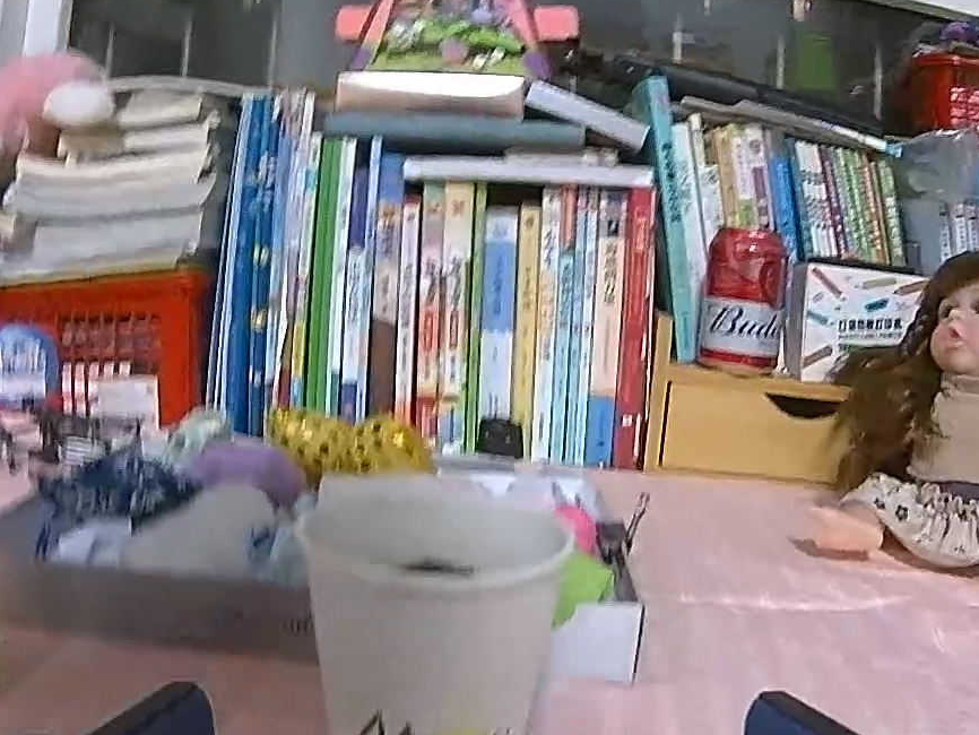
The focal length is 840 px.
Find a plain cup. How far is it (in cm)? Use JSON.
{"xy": [435, 660], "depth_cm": 20.0}
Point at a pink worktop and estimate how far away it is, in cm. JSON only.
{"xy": [834, 672], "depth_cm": 34.1}
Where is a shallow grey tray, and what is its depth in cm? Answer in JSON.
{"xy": [135, 601], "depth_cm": 31.5}
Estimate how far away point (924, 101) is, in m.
0.651
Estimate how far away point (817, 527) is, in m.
0.479
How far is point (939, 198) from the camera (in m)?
0.598
